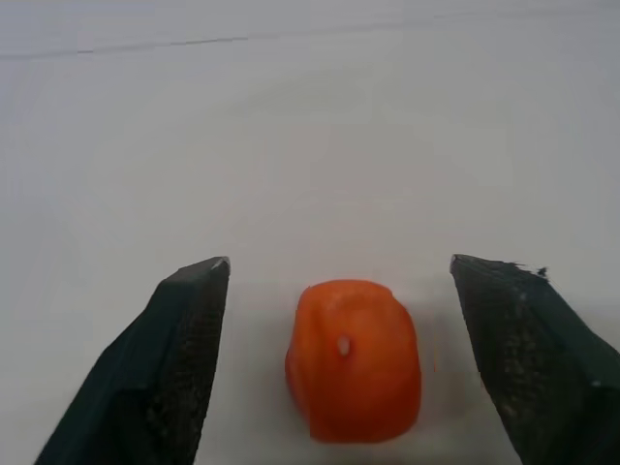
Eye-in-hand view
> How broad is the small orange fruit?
Approx. 3.1 centimeters
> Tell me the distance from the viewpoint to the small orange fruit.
Approx. 8.3 centimeters
